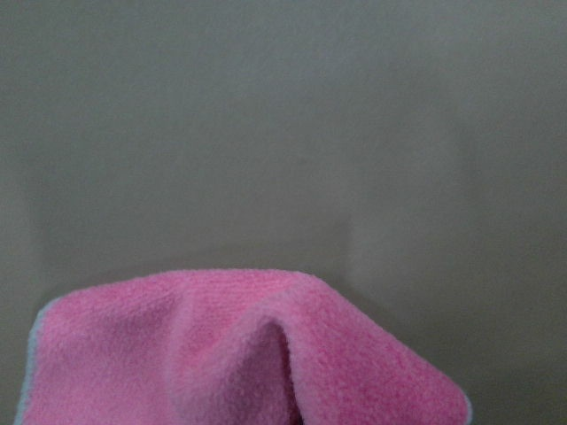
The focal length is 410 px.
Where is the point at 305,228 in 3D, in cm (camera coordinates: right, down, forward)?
(0.9, 0.8, 17.9)

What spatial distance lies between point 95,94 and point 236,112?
0.057 m

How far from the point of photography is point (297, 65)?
165 mm

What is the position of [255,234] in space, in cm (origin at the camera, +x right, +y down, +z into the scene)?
(-1.3, 1.0, 17.9)

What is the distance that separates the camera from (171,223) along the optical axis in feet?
0.581

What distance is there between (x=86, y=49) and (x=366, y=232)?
0.450 feet

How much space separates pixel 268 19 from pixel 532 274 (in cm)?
16.0

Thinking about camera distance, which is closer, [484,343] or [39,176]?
[39,176]

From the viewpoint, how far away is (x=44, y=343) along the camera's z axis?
16.2 cm

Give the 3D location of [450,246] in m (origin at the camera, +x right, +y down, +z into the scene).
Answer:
(0.074, 0.016, 0.183)

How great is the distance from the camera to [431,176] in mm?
176

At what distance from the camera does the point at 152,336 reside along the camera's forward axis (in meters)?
0.163

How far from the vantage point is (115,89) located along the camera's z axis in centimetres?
16.5

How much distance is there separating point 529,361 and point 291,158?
150 mm

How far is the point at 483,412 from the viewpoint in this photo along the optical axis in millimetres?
201

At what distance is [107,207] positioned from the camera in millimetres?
175

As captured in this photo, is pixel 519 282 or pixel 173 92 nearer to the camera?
pixel 173 92

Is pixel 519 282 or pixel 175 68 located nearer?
pixel 175 68

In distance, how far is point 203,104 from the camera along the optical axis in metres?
0.167

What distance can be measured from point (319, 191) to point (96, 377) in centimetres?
11.8

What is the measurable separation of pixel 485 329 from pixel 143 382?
15.3 cm
